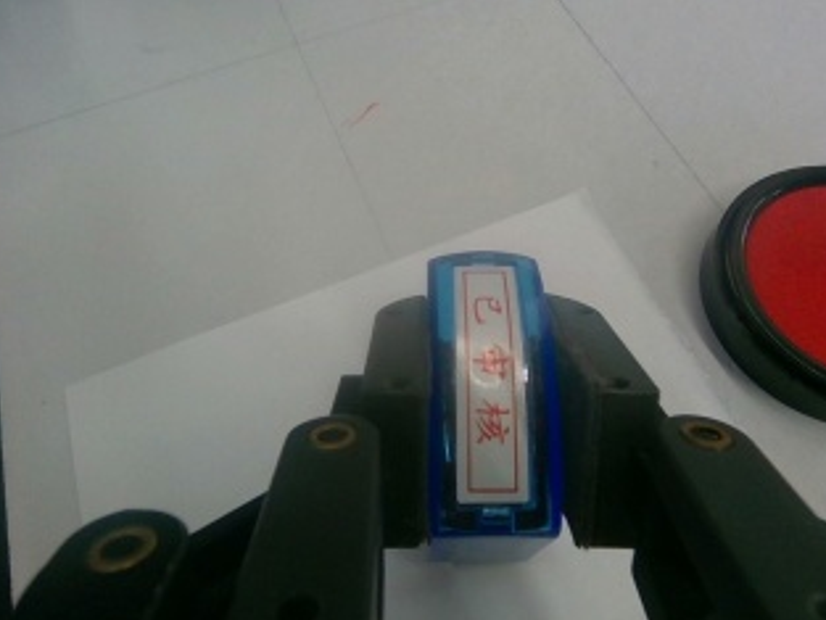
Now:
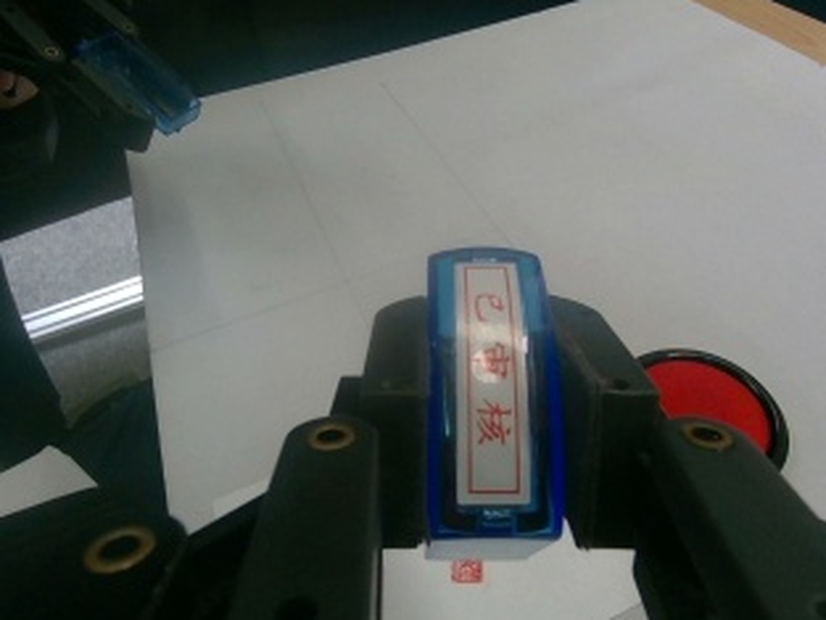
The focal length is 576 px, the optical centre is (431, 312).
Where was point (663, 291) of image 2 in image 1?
[792, 80]
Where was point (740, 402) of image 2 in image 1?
out of view
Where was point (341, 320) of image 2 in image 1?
[284, 104]
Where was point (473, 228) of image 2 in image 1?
out of view
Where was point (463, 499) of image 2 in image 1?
moved
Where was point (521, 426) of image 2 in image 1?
moved
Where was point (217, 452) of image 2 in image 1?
[81, 304]
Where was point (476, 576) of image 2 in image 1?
hidden
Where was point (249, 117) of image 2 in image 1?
out of view
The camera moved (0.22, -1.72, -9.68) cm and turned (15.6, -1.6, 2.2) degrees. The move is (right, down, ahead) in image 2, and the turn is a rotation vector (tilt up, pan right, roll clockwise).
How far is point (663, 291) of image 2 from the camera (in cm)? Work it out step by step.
In image 1: (792, 80)
Lens distortion: small
With the camera's turn undone = (792, 80) rotated by (-15.6, 1.6, -2.2) degrees = (782, 233)
Disparity in x = 782 - 663 = 119 px
Pixels from centre = 782 - 431 = 351 px
Depth = (focal length · move right - pixels from centre · move ahead) / disparity = (576 · 0.22 - 351 · (-9.68)) / 119 = (126.72 - (-3397.68)) / 119 = 3524.4 / 119 = 29.6 cm
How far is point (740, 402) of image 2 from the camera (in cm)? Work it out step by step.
In image 1: out of view, so can't triangulate
Depth ≈ 23.4 cm
